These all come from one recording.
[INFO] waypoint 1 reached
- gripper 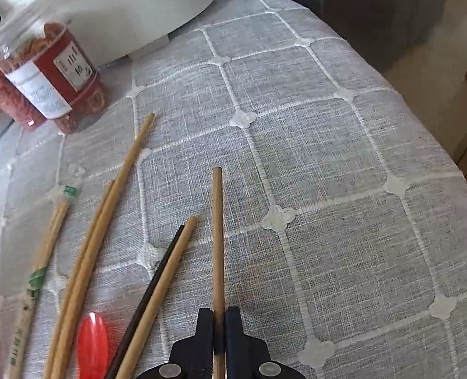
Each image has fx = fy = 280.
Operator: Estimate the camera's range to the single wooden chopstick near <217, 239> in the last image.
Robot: 0.135 m
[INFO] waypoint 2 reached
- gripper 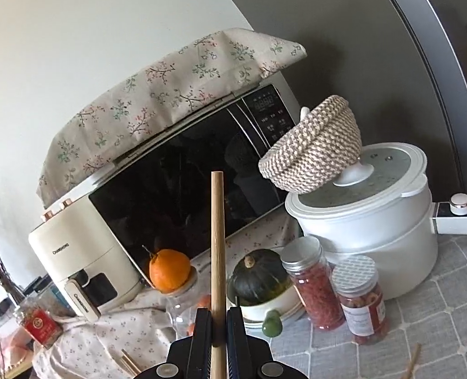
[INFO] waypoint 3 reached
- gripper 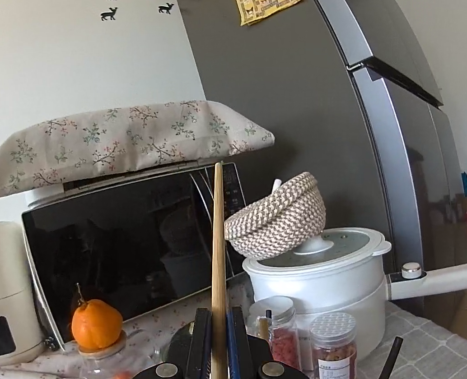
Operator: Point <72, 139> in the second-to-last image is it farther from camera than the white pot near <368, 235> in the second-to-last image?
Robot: yes
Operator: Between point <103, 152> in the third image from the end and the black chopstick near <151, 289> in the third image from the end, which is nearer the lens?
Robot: the black chopstick near <151, 289> in the third image from the end
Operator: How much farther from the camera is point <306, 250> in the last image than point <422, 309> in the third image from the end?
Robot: 0.305 m
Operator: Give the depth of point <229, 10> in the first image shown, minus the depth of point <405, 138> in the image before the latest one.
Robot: -0.262 m
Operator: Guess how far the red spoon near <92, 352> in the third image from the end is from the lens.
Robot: 0.115 m
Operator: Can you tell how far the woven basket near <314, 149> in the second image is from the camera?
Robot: 0.353 m
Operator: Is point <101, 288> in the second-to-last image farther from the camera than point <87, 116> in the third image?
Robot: yes
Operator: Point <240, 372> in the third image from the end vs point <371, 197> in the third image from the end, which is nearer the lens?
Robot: point <240, 372> in the third image from the end
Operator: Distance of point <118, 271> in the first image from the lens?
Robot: 0.143 m
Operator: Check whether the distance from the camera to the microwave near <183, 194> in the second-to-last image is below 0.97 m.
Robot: yes
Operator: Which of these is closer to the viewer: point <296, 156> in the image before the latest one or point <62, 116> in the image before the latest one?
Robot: point <296, 156> in the image before the latest one
